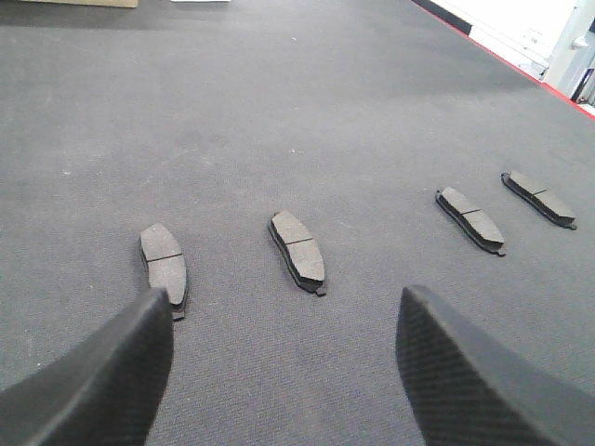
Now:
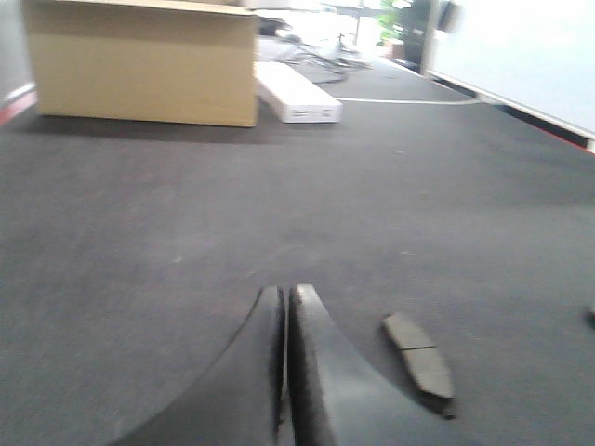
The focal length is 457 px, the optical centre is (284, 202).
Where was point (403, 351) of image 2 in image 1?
[287, 245]
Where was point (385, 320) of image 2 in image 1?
[273, 218]
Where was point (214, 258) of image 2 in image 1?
[106, 169]
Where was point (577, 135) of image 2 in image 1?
[460, 19]
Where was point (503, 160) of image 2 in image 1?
[389, 46]
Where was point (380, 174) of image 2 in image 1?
[273, 65]
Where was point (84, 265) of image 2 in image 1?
out of view
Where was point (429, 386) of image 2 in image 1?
[304, 273]
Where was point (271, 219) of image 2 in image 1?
[163, 122]
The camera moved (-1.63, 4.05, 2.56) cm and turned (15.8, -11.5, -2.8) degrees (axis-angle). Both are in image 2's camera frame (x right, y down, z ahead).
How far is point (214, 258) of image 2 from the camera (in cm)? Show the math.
Match in image 1: (106, 169)
Lens distortion: small
Without the rotation = (106, 169) rotated by (-15.8, 11.5, 2.8) degrees = (202, 289)
Shift in y = 289 - 258 = 31 px
Pixels from centre = 289 - 202 = 87 px
Depth = (focal length * move down - pixels from centre * move ahead) / shift = (457 * 4.05 - 87 * 2.56) / 31 = (1850.85 - 222.72) / 31 = 1628.13 / 31 = 52.5 cm
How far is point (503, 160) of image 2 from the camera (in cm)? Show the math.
Match in image 1: (389, 46)
Lens distortion: small
Without the rotation = (389, 46) rotated by (-15.8, 11.5, 2.8) degrees = (488, 180)
Shift in y = 180 - 160 = 20 px
Pixels from centre = 180 - 202 = -22 px
Depth = (focal length * move down - pixels from centre * move ahead) / shift = (457 * 4.05 - (-22) * 2.56) / 20 = (1850.85 - (-56.32)) / 20 = 1907.17 / 20 = 95.4 cm
